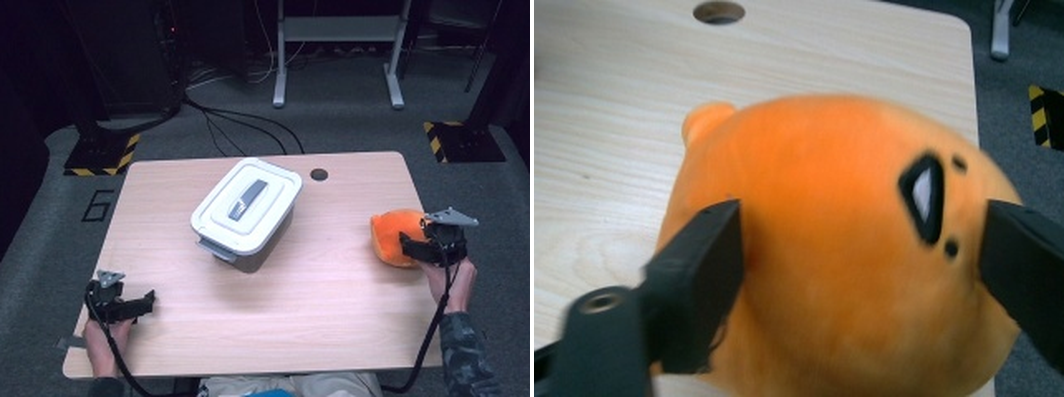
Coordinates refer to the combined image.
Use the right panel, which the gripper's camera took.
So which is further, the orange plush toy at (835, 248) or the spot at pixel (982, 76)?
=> The spot at pixel (982, 76)
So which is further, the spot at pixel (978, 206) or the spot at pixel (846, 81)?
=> The spot at pixel (846, 81)
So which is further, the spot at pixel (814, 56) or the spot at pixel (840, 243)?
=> The spot at pixel (814, 56)
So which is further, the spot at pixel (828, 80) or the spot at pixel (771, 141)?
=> The spot at pixel (828, 80)
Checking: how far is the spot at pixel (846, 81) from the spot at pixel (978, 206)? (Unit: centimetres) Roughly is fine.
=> ~23 cm
